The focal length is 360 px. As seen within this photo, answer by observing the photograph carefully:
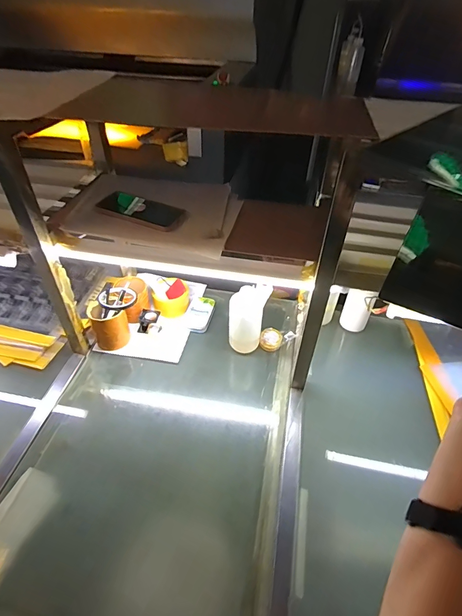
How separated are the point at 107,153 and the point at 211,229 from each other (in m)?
0.365

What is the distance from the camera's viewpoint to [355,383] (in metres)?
0.962

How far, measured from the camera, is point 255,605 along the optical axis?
1.706 ft

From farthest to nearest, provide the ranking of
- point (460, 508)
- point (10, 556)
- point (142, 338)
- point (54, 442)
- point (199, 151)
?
1. point (199, 151)
2. point (142, 338)
3. point (54, 442)
4. point (10, 556)
5. point (460, 508)

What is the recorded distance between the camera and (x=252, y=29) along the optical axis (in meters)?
2.033

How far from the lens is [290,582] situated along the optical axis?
1.759 ft

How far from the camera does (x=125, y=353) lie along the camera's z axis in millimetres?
881

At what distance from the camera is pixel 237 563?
56.9 centimetres

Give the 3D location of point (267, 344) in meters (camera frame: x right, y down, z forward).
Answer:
(0.088, 0.089, 0.862)

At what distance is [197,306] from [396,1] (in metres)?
1.716

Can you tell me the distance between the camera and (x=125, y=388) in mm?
786

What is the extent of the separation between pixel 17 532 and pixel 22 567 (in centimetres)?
5.5

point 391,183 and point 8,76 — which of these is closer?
point 8,76

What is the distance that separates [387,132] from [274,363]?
1.736ft

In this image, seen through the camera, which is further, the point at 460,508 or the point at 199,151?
the point at 199,151

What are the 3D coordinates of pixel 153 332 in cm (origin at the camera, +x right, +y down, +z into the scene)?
(-19.6, 6.2, 90.5)

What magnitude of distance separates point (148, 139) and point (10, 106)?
4.092ft

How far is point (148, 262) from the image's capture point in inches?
27.91

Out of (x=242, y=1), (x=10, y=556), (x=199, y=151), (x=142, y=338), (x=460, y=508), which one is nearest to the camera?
(x=460, y=508)

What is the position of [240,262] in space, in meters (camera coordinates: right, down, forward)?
(0.017, -0.080, 0.635)

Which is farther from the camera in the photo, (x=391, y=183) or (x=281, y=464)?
(x=391, y=183)

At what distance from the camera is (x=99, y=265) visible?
1067 millimetres

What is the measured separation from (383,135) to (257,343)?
0.515m
